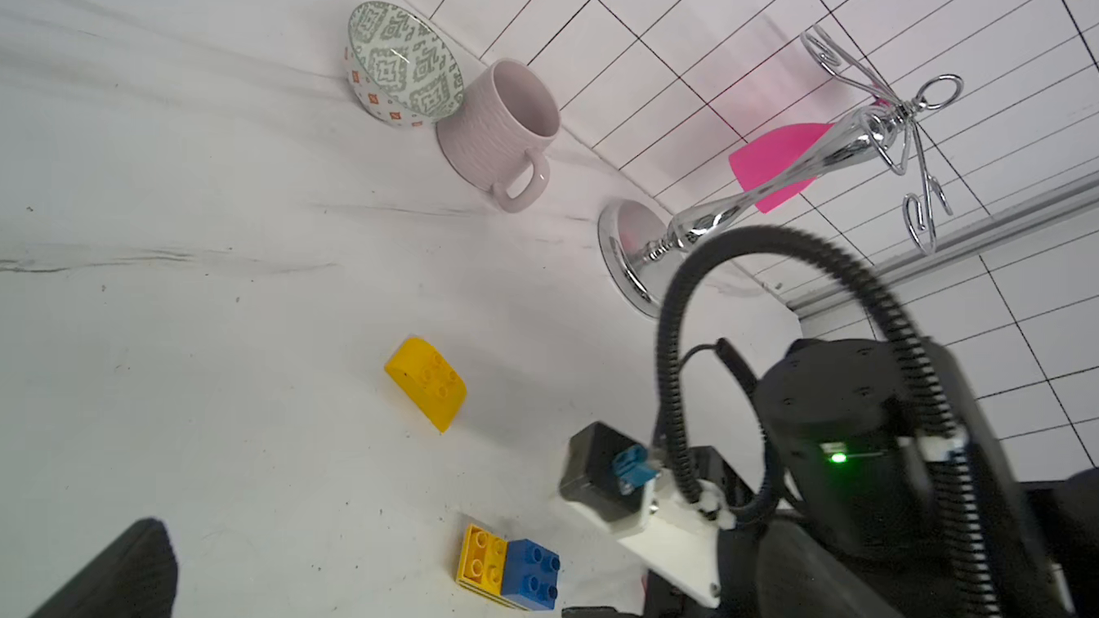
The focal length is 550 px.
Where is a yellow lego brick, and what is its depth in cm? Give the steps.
Position in the image: (419, 369)
Opposite edges: (400, 347), (457, 413)
Span in pixels = √((457 − 400)² + (413 − 347)²) = 87 px
True span ≈ 6.2 cm
Depth = focal length × true span / span in pixels = 550 × 6.2 / 87 = 39.2 cm
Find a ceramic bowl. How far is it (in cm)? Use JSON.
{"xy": [403, 69], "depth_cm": 52.8}
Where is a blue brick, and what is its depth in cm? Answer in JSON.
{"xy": [533, 563], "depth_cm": 36.3}
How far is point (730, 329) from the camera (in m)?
0.78
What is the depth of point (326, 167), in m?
0.45
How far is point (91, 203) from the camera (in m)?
0.33
